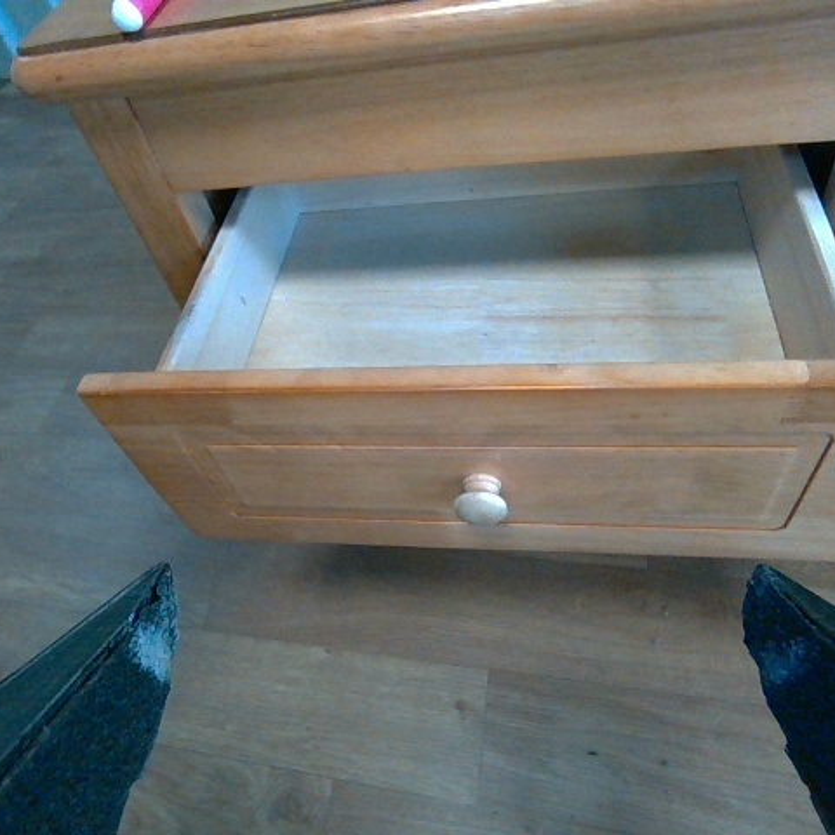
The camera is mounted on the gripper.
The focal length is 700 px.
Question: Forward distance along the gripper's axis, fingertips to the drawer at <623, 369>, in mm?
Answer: 168 mm

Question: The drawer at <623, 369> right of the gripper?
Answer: yes

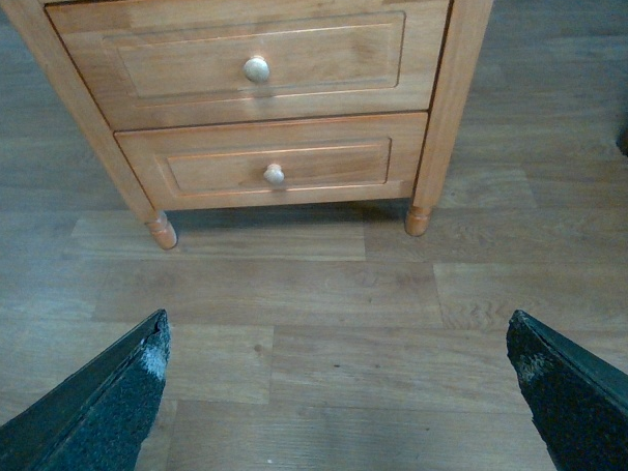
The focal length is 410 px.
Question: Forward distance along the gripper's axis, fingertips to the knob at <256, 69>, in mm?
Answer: 350 mm

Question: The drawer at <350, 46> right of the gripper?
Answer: yes

